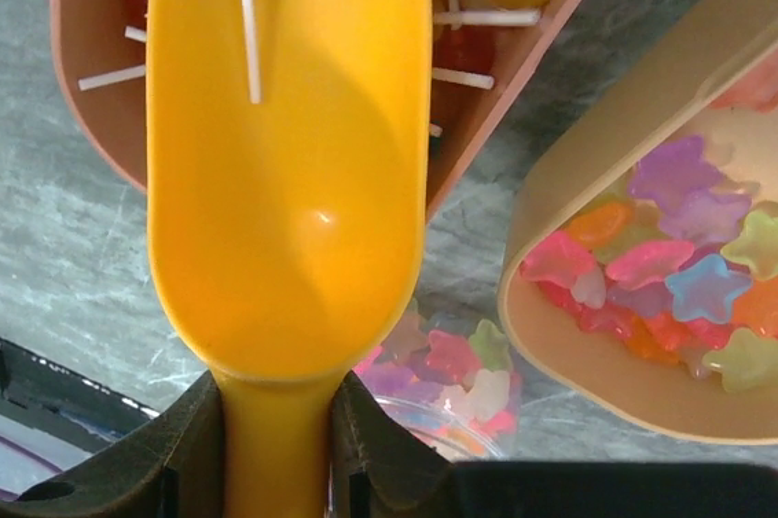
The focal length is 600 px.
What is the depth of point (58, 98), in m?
0.216
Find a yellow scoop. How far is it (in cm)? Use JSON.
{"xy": [286, 177], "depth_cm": 12.4}
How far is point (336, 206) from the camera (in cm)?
12.4
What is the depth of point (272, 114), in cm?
12.0
